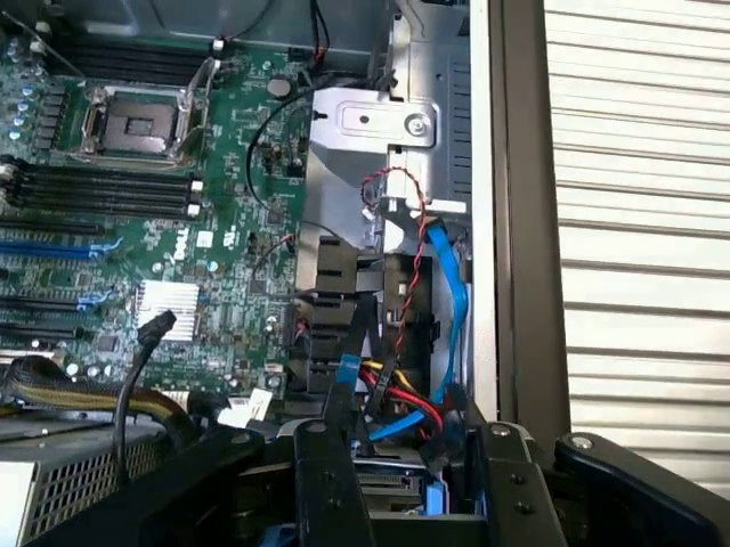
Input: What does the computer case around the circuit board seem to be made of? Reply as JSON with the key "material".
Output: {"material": "metal"}
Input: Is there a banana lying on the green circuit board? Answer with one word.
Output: No
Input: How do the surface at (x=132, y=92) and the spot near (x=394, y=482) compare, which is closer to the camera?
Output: The spot near (x=394, y=482) is the nearer one.
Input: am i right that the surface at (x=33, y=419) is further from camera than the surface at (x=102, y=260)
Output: nope
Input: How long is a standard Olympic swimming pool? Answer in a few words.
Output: 50 metres long
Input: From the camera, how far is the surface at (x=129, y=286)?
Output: Depth: 13.7 inches.
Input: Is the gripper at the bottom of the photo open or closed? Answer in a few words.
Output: It looks open
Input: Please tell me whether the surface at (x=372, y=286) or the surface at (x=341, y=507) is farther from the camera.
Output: Farther: the surface at (x=372, y=286)
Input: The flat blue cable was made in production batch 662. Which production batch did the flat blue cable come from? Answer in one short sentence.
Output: The flat blue cable came from production batch 662.
